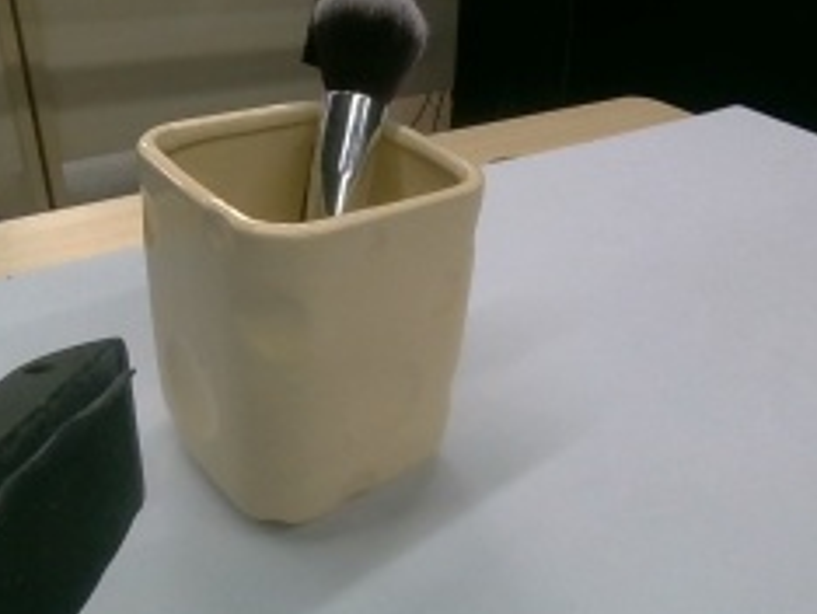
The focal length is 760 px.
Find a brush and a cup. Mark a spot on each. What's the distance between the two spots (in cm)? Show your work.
Brush: pixel (368, 26), depth ≈ 23.0 cm
Cup: pixel (305, 308), depth ≈ 18.9 cm
Difference in the image plane ≈ 8.8 cm
Depth difference = 23.0 - 18.9 = 4.1 cm
Straight-line distance = sqrt(difference in the image plane^2 + depth difference^2) = sqrt(8.8^2 + 4.1^2) = 9.7 cm
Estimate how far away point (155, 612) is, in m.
0.21
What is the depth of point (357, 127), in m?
0.24
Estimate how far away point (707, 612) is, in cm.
23.1
